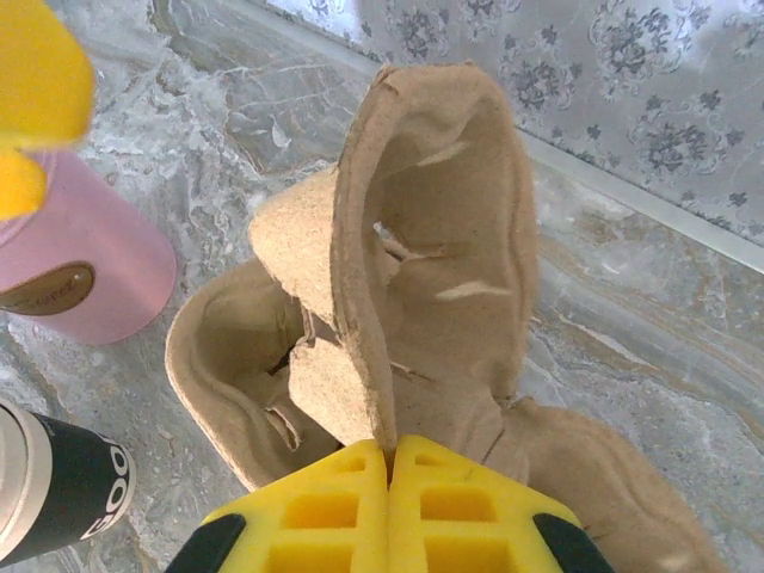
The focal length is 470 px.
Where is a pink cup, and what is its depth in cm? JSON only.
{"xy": [88, 269], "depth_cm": 28.3}
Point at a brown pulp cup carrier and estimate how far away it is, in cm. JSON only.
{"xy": [356, 273], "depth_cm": 7.9}
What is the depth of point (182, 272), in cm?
37.3
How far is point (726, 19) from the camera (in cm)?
26.3
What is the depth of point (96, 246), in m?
0.28
